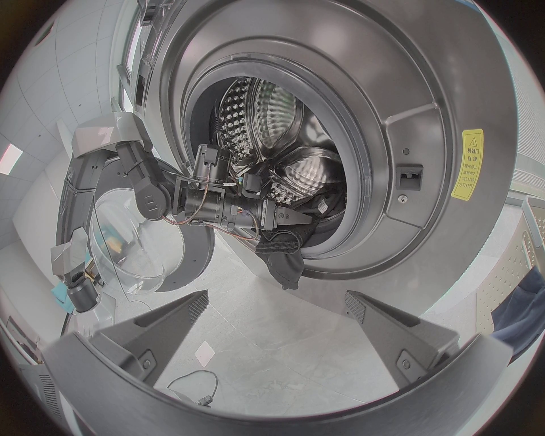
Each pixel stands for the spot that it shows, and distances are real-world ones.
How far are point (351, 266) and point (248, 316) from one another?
0.493 meters

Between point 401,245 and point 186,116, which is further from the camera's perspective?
point 186,116

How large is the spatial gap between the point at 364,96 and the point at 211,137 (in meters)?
0.281

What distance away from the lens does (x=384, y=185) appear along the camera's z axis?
0.352ft

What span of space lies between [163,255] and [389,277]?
1.521 ft

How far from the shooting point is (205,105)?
18.1 centimetres

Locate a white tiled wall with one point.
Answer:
(45, 90)

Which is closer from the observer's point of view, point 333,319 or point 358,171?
point 358,171

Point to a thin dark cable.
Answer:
[192,372]

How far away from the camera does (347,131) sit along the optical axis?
96 mm

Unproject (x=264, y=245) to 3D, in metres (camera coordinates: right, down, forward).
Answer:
(-0.017, 0.055, 0.288)

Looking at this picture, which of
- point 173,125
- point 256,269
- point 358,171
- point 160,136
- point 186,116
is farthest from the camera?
point 256,269

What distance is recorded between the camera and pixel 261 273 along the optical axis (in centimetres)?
56.8

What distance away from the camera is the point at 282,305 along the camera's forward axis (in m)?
0.503

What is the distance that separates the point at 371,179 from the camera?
0.111m

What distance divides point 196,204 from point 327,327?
0.500m

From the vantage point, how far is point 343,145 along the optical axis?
105mm

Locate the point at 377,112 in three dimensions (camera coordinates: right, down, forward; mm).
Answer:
(73, -73, 76)

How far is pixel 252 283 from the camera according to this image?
638 millimetres
